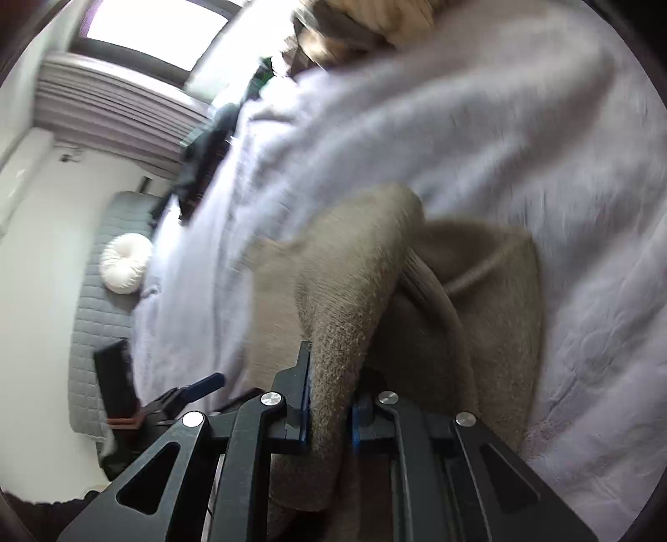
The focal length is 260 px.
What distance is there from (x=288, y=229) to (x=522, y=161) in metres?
0.228

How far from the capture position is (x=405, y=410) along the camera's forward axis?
0.228 ft

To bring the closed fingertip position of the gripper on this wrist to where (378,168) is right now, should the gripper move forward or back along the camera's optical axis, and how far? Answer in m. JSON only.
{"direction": "forward", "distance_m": 0.060}

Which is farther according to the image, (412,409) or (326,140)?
(326,140)

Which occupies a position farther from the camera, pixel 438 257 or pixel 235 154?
pixel 235 154

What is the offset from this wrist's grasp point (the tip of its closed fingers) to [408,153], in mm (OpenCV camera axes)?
(61, -136, 42)

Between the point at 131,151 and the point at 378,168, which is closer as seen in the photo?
the point at 378,168

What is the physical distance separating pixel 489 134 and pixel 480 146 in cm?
1.1

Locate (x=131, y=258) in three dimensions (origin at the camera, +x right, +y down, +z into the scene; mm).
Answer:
(-1093, -139, 1108)

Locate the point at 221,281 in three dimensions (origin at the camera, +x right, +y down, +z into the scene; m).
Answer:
(-0.175, -0.003, 0.398)

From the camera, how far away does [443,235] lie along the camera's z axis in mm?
136

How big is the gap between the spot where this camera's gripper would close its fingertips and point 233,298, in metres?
0.249

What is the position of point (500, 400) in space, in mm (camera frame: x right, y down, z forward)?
(86, 58, 96)

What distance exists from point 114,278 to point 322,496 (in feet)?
4.908

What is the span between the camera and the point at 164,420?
0.197m

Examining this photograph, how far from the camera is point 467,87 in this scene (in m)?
0.123

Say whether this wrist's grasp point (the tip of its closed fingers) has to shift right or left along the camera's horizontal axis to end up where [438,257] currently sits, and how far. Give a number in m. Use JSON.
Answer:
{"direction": "right", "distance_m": 0.062}

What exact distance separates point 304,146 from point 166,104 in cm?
167.0

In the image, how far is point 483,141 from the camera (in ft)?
0.415

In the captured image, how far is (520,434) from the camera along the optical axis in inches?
3.37

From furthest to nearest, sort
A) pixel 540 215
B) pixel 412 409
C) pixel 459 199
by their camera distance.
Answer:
pixel 459 199
pixel 540 215
pixel 412 409

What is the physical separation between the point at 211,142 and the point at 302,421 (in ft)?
2.601

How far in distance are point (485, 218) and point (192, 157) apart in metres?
0.861

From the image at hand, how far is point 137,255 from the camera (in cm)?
113.1

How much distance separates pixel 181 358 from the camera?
489mm

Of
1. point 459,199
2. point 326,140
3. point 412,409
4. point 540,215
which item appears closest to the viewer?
point 412,409

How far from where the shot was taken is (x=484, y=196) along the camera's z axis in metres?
0.129
